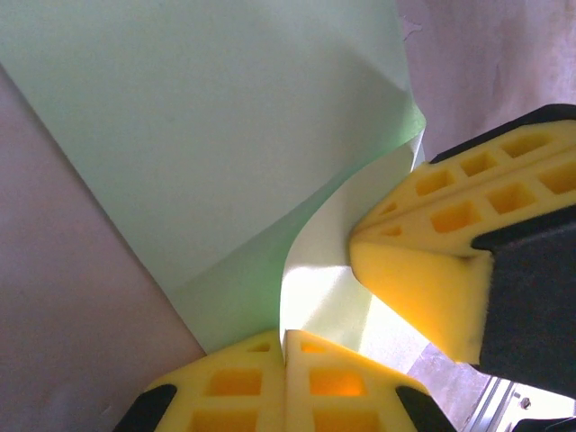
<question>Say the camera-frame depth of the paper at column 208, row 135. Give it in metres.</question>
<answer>~0.072 m.</answer>
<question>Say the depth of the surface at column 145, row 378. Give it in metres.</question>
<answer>~0.072 m.</answer>
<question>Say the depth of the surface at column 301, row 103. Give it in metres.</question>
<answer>~0.086 m.</answer>
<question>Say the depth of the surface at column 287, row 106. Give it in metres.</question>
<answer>~0.084 m.</answer>
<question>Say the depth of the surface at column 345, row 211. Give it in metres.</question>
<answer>~0.103 m.</answer>
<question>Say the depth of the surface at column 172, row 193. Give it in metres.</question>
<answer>~0.069 m.</answer>
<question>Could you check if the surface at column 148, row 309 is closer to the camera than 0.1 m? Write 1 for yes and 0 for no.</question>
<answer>1</answer>
